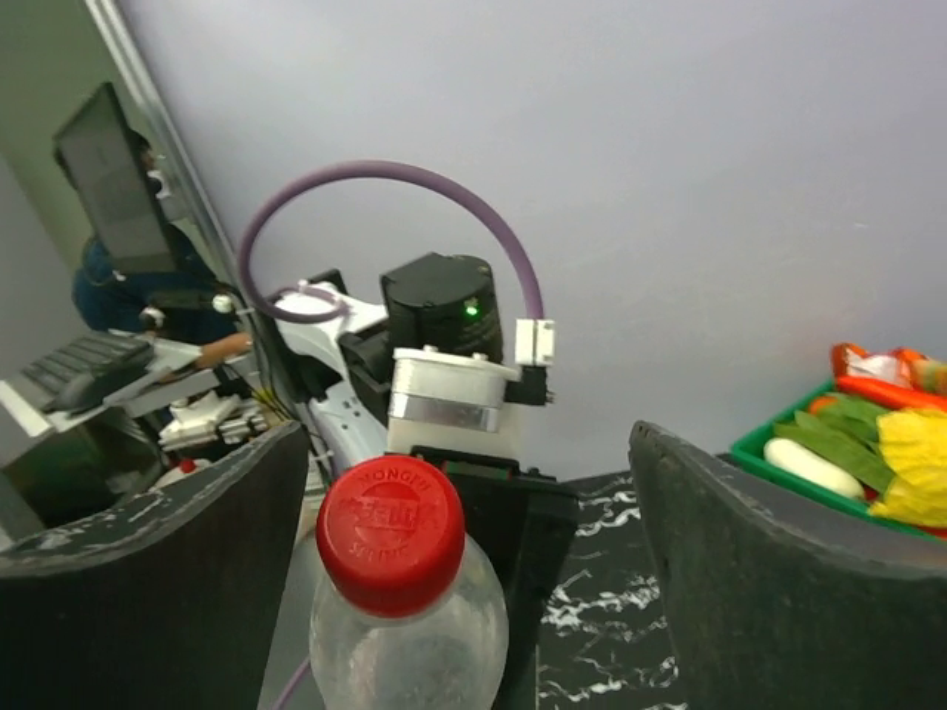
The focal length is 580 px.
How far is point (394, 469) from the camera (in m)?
0.130
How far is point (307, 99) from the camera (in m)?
0.743
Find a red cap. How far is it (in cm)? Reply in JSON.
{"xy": [389, 525], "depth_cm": 12.0}
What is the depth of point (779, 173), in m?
0.721
